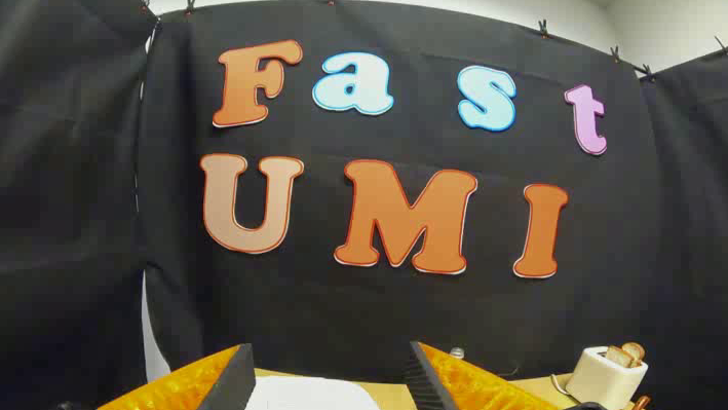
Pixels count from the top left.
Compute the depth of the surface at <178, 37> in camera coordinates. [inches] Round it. Somewhere near 35 inches.
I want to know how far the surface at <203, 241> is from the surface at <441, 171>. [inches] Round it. Roughly 29 inches in a straight line.
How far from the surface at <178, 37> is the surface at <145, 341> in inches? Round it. approx 49 inches
